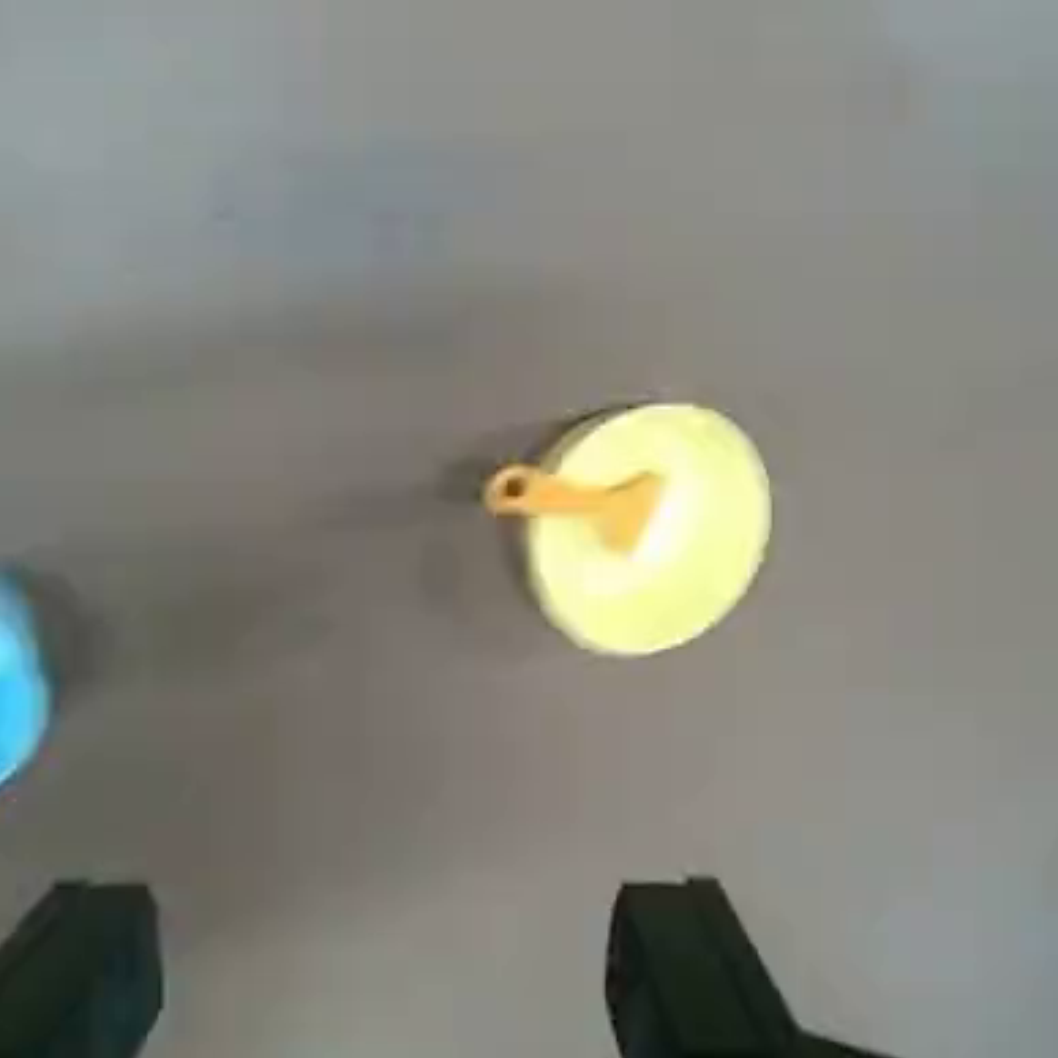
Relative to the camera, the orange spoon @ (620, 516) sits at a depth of 505 millimetres.
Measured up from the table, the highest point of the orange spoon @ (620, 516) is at 50 millimetres.
